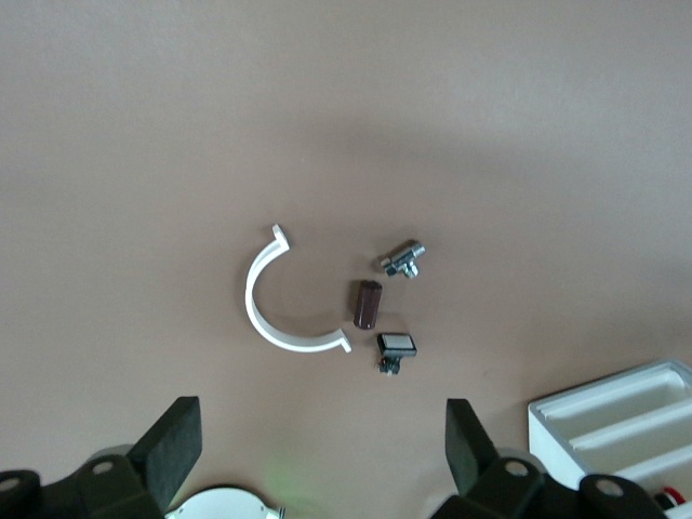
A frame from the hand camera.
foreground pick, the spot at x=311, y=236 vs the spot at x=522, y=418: spot at x=311, y=236
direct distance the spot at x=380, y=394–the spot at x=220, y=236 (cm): 34.0
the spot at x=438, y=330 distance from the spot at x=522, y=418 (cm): 27.1
